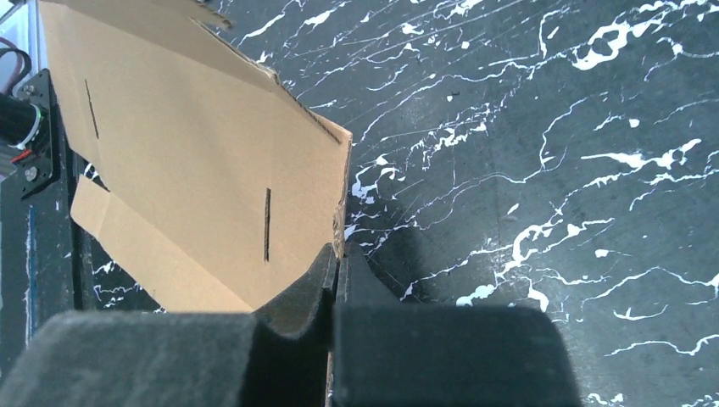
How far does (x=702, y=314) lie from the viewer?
0.678ft

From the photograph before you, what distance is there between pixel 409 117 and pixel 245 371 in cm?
29.0

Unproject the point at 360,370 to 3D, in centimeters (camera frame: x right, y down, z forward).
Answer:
(0.0, 1.3, 3.0)

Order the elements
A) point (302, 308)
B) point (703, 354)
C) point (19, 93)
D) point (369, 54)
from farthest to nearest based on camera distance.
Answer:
point (19, 93)
point (369, 54)
point (703, 354)
point (302, 308)

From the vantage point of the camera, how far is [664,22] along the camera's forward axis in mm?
250

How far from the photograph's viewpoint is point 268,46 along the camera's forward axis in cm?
38.5

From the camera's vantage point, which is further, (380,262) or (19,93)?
(19,93)

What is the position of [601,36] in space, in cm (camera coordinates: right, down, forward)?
(17.5, -12.3, 26.3)

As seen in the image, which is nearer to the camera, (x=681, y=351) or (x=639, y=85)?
(x=681, y=351)

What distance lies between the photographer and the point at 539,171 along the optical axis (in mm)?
257

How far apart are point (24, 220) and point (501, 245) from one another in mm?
577

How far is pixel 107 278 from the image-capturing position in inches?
15.34

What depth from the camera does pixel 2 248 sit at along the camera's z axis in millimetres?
474

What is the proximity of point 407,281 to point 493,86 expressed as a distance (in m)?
0.165

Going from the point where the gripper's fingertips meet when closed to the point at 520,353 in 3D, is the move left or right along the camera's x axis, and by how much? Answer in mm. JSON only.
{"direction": "right", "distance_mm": 21}

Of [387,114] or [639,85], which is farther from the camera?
[387,114]

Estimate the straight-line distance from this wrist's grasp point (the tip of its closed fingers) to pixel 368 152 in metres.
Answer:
0.174

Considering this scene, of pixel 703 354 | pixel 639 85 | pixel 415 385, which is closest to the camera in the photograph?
pixel 415 385

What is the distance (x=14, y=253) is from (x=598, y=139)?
644 millimetres

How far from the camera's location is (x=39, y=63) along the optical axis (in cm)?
55.9

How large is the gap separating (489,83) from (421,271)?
15.5 centimetres

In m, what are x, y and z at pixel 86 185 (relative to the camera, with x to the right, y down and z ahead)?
(-0.311, -0.025, 0.413)

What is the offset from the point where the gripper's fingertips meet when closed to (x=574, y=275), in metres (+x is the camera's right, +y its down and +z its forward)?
(0.145, 0.026, 0.085)

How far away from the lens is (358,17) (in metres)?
0.350

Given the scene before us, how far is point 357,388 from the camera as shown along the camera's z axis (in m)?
0.029

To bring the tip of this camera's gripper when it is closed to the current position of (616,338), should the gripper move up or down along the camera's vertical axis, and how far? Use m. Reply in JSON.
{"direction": "down", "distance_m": 0.061}

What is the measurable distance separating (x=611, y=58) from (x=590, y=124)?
5.1 cm
